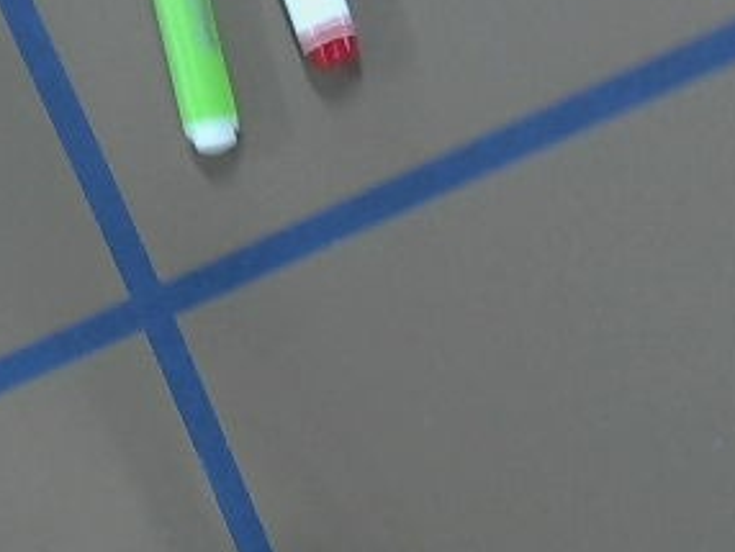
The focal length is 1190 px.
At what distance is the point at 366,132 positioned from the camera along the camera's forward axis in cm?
34.0

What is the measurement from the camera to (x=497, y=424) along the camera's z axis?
0.335 m

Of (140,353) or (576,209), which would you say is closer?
(576,209)

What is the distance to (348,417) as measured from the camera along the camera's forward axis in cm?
34.2

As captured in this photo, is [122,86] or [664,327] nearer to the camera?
[664,327]

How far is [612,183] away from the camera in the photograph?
32.9 cm

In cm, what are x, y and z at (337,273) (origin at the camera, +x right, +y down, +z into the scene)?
(-0.8, -0.1, 34.2)

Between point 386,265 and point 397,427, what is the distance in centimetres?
4.6

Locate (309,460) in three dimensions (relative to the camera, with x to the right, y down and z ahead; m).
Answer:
(-0.017, 0.054, 0.344)

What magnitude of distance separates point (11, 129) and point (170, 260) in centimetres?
6.2

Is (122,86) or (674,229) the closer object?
(674,229)

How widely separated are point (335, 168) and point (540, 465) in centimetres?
10.2

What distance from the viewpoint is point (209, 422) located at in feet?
1.144

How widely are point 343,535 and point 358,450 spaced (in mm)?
26

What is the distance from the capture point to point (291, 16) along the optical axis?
0.343 m

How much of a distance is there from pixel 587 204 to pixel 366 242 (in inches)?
2.44

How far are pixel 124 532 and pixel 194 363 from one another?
5.7cm

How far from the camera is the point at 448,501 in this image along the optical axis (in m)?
0.338

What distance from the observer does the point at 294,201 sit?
0.344 m

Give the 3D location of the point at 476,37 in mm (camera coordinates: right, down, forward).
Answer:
(30, -65, 334)

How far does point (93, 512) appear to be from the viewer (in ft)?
1.165
